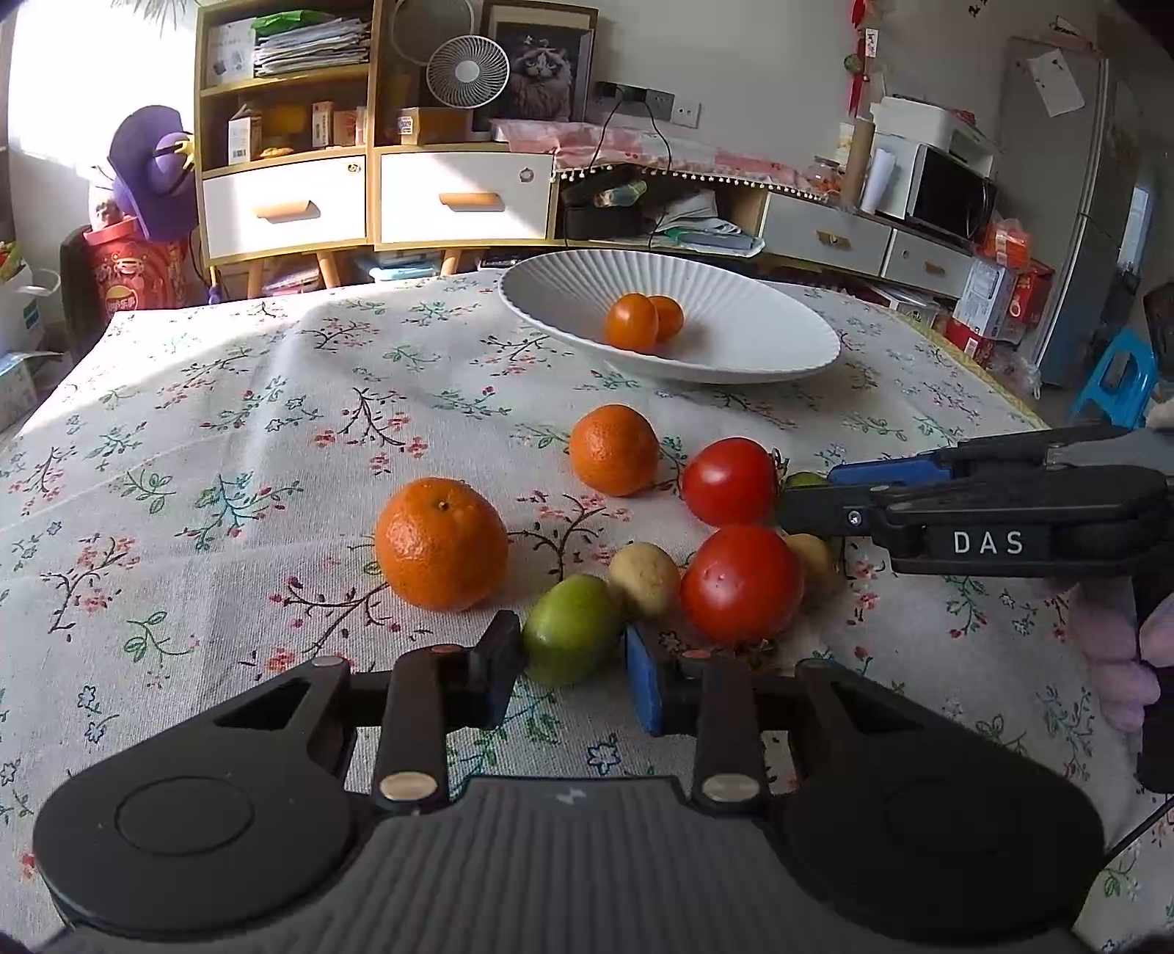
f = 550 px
On a mirror-reversed display of this view, which side of the large orange @ (442,544) would the glossy red tomato @ (727,485) show up on, left or right? left
If the image is rotated 180 degrees, which side of the large orange @ (442,544) does the glossy red tomato @ (727,485) end up on: left or right? left
If air were blown at the floral-print cloth @ (193,494) from the outside inward toward the photo's middle, which way would the floral-print cloth @ (193,494) be pushed, left or right? right
